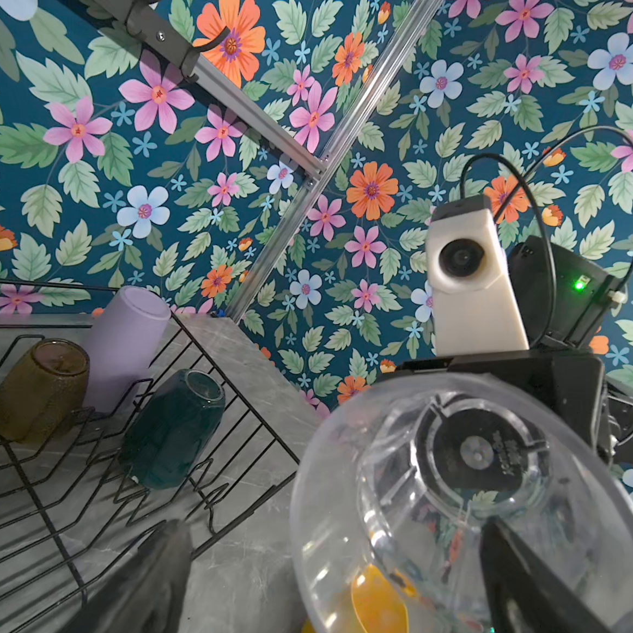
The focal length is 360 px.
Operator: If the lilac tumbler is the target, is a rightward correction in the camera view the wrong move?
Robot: Yes.
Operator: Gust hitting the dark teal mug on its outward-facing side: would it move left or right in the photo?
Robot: Right.
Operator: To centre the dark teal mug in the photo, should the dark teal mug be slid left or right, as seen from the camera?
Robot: Right.
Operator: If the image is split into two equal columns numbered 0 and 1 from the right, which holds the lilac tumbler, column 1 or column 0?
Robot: Column 1.
